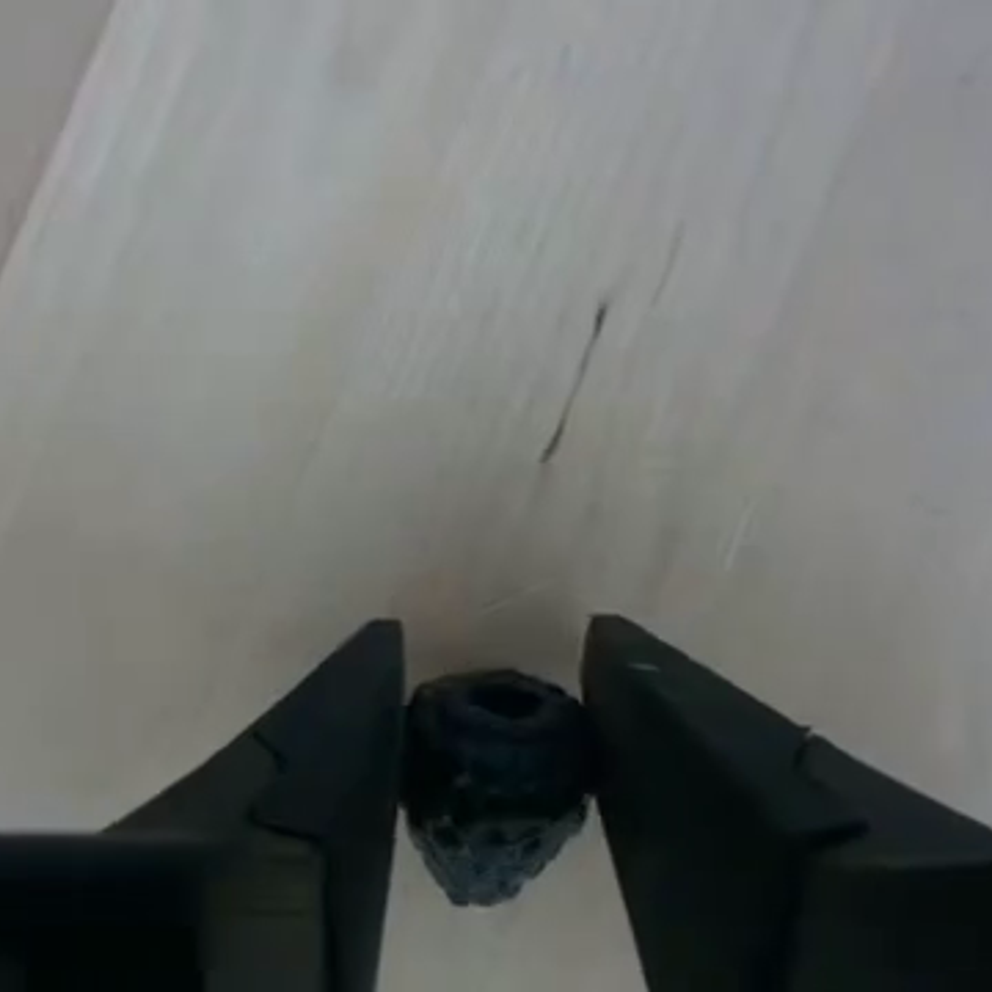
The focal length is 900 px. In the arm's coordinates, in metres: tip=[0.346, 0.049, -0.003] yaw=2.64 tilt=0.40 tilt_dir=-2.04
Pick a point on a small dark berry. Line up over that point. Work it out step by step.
Small dark berry: pixel (494, 772)
Spot straight below the gripper: (470, 660)
Offset right in the picture ≈ 0.001 m
Offset up in the picture ≈ -0.008 m
Picture right, in the arm's axes = (cos(yaw), sin(yaw)) = (cos(2.64), sin(2.64)) = (-0.877, 0.481)
Picture up, in the arm's axes = (-sin(yaw), cos(yaw)) = (-0.481, -0.877)
Move = offset right × picture right + offset up × picture up = 0.001 × (-0.877, 0.481) + (-0.008) × (-0.481, -0.877) = (0.003, 0.007) m
New position = tip + move = (0.346, 0.049) + (0.003, 0.007) = (0.349, 0.056) m
Distance to move = √(0.003² + 0.007²) = 0.008 m
Lined up before moving (within 0.02 m)? 0.008 < 0.02, so yes
